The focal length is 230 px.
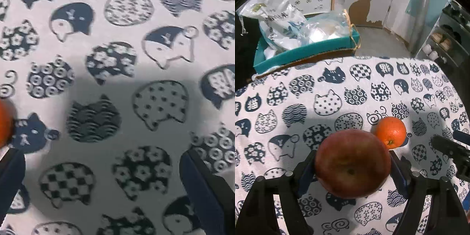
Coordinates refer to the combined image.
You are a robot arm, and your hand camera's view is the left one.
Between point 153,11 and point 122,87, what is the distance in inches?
2.92

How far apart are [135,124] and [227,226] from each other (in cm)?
10.8

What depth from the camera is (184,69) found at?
171 mm

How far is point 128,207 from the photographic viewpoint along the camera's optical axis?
15.2 centimetres

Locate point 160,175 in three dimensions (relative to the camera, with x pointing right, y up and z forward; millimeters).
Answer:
(31, -41, 155)

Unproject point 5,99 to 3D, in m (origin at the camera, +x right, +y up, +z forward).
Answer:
(-0.094, 0.014, 0.176)

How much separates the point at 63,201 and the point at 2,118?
0.074 meters

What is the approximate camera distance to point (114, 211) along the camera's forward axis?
0.500 feet

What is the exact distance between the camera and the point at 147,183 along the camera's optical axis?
0.155m

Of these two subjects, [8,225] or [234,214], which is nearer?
[234,214]

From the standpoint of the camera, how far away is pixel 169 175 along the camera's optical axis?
0.508 ft

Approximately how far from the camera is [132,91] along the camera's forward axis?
0.172m

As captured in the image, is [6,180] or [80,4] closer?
[6,180]

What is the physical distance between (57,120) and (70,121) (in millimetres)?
10

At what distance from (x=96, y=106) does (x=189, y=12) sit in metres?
0.115

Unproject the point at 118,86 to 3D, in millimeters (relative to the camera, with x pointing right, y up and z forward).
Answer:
(0, 24, 174)

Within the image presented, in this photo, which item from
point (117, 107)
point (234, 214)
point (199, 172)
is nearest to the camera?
point (234, 214)

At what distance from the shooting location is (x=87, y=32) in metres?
0.181

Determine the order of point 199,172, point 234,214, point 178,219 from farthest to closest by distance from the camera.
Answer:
point 178,219, point 199,172, point 234,214

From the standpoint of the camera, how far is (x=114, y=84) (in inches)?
6.88

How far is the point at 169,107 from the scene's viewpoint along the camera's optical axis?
0.167m

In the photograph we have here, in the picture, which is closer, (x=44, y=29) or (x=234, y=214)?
(x=234, y=214)

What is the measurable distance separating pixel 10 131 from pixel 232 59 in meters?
0.182
